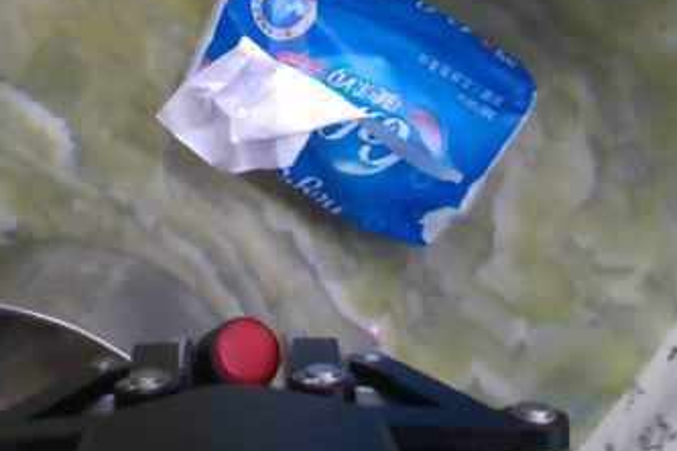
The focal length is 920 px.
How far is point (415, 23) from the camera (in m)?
0.411
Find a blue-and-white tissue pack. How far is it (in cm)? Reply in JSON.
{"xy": [346, 92], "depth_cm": 41.0}
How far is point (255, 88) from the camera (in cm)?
41.1
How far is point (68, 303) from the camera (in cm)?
38.6
